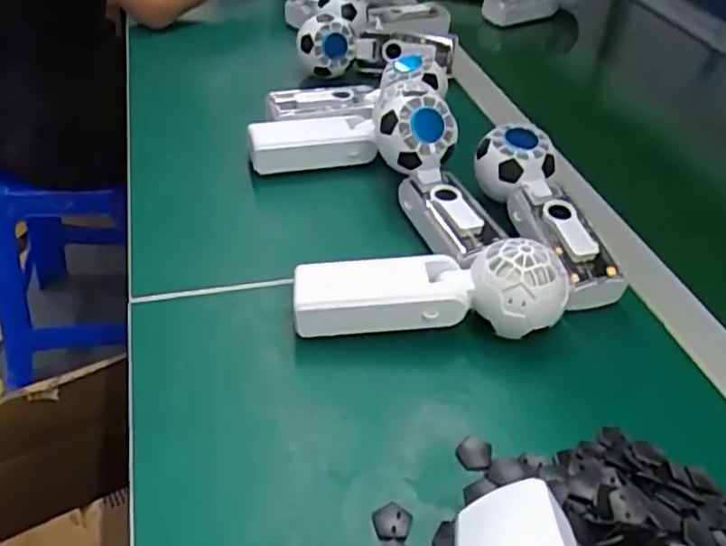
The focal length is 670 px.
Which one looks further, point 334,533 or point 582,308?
point 582,308

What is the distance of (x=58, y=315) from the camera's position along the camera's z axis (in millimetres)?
1576

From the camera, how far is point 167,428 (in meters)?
0.379

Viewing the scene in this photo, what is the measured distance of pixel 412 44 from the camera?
2.360 feet

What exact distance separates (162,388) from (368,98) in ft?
1.155

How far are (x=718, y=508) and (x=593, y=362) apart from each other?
0.122m

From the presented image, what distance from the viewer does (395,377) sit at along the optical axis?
40.6 centimetres

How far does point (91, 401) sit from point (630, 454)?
0.760 m

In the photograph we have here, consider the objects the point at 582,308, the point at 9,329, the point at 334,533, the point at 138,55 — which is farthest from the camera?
the point at 9,329

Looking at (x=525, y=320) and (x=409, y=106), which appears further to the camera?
(x=409, y=106)

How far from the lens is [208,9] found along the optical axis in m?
0.820

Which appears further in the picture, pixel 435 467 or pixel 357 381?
pixel 357 381

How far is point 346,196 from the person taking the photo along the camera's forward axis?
58.2 cm

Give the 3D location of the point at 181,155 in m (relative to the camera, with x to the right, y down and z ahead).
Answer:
(-0.301, -0.194, 1.116)

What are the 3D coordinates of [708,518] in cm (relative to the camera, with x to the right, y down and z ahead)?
(17.1, 12.1, 33.2)

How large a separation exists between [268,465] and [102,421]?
0.673 m

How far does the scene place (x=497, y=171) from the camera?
1.729 feet

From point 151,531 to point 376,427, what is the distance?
12.9cm

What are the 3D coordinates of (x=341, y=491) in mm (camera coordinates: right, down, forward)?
(-11, 113, 348)

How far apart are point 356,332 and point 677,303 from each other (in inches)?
8.99

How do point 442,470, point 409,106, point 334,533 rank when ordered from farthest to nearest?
point 409,106 → point 442,470 → point 334,533

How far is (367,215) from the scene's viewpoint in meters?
0.583

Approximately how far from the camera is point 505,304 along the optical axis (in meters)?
0.410
